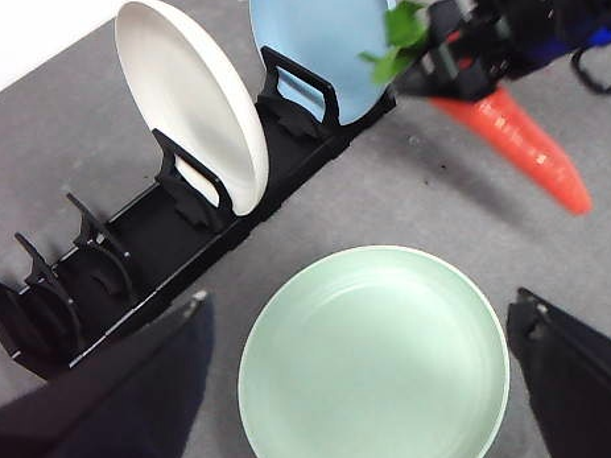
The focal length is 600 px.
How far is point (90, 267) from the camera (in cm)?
56.1
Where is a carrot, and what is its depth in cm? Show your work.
Location: (495, 116)
Opposite edges: (507, 157), (535, 122)
Apparent size = sqrt((535 - 507)^2 + (157 - 122)^2) = 45 px
Real size: about 3.1 cm
Distance from the camera = focal length * real size / apparent size = 600 * 3.1 / 45 = 41.3 cm
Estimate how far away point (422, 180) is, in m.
0.572
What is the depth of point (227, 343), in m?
0.506
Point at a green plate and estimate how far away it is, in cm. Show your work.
Location: (375, 363)
Opposite edges: (239, 376), (508, 376)
Apparent size = 508 - 239 = 269 px
Real size: about 19.8 cm
Distance from the camera = focal length * real size / apparent size = 600 * 19.8 / 269 = 44.2 cm
